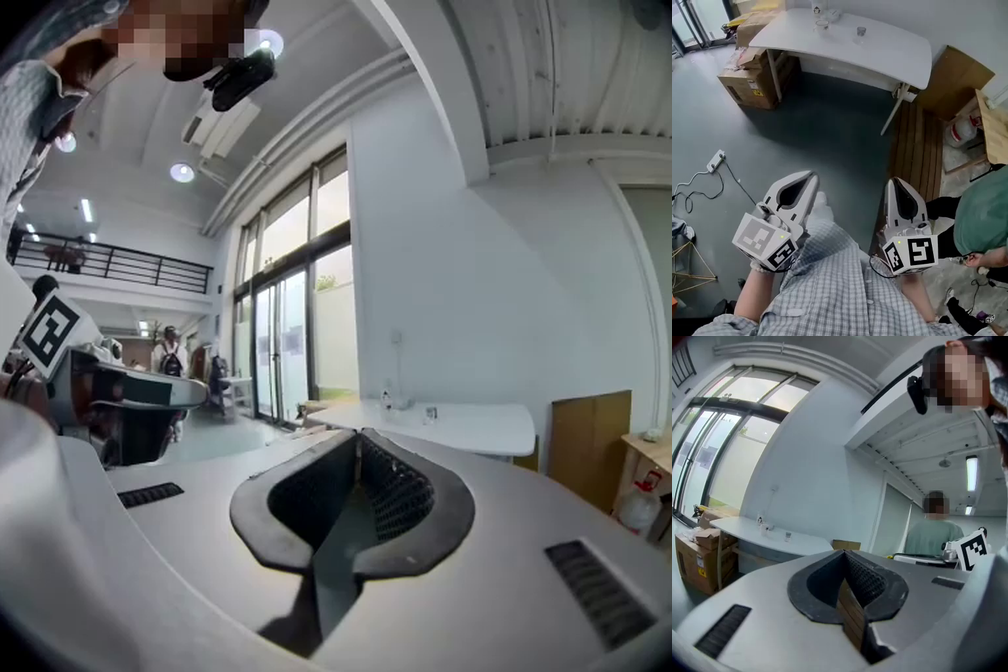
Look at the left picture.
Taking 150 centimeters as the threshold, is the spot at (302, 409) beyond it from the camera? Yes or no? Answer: Yes
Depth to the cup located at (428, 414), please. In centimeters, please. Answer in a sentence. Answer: Looking through the camera, the cup located at (428, 414) is about 89.5 centimeters away.
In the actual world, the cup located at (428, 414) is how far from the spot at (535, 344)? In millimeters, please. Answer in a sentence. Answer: A string stretched from the cup located at (428, 414) to the spot at (535, 344) would measure 811 millimeters.
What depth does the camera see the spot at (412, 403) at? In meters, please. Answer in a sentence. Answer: In this image, the depth of the spot at (412, 403) is roughly 1.192 meters.
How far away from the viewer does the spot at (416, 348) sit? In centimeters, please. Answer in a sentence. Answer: The camera sees the spot at (416, 348) at a depth of 139.3 centimeters.
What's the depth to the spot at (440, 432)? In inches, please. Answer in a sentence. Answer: From the lens, the spot at (440, 432) is about 28.1 inches away.
